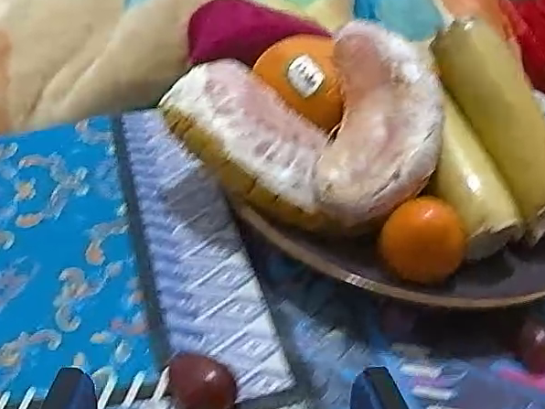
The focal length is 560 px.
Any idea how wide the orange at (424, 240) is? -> 3.4 centimeters
